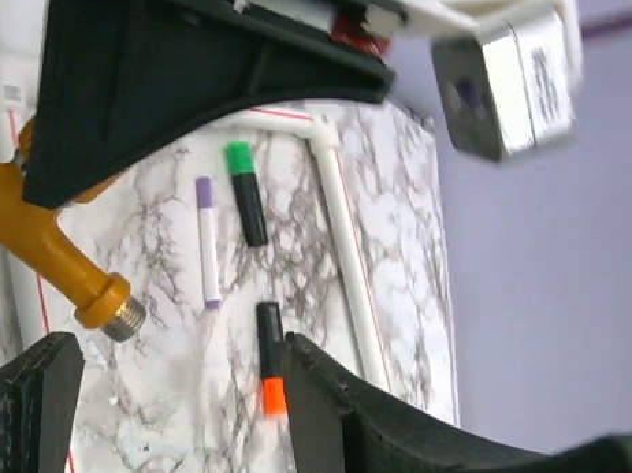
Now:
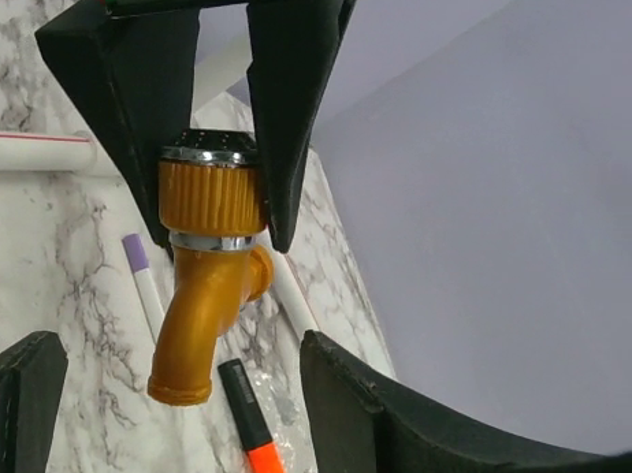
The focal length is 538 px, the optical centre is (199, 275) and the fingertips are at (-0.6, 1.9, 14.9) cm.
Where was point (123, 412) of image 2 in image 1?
[159, 315]
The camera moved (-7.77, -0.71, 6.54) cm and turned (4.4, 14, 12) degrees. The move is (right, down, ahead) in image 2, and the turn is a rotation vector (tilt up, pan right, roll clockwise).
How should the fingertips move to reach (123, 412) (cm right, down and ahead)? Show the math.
In image 1: (159, 315)
Lens distortion: small
Without the rotation = (159, 315) rotated by (-4.4, -14, -12) degrees = (36, 382)
Disparity in x = 36 - 123 = -87 px
Pixels from centre = 36 - 199 = -163 px
Depth = (focal length * move right - pixels from centre * move ahead) / disparity = (538 * (-7.77) - (-163) * 6.54) / (-87) = (-4180.26 - (-1066.02)) / (-87) = -3114.24 / (-87) = 35.8 cm
Right of the camera = (x - centre x) * depth / focal length = (123 - 199) * 35.8 / 538 = -5.1 cm
Down from the camera = (y - centre y) * depth / focal length = (412 - 275) * 35.8 / 538 = 9.1 cm
From the fingertips = (right, down, depth) - fingertips = (-5.1, 9.1, 35.8) - (-0.6, 1.9, 14.9) = (-4.5, 7.2, 20.9) cm
Between the fingers? no
